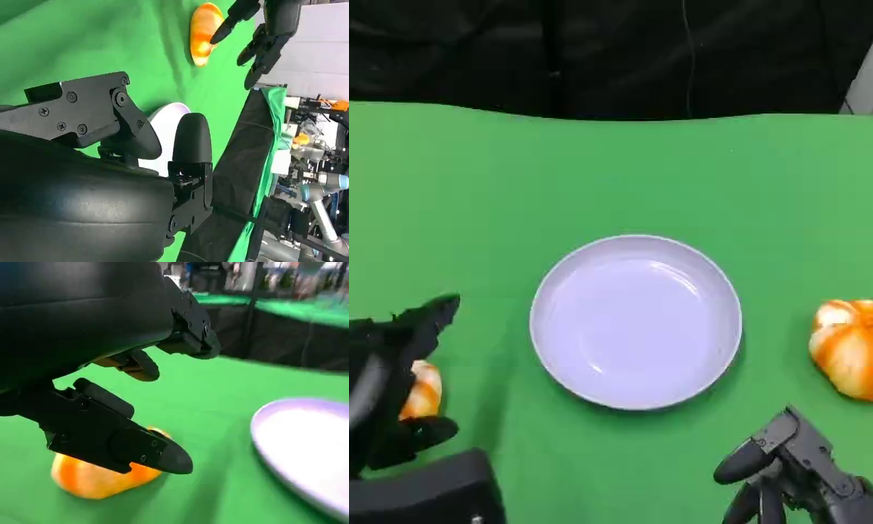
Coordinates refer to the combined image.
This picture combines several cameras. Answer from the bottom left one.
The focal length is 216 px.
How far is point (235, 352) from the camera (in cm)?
86.9
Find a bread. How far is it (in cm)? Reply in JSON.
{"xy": [92, 477], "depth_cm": 16.5}
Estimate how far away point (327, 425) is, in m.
0.280
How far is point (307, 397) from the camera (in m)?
0.358
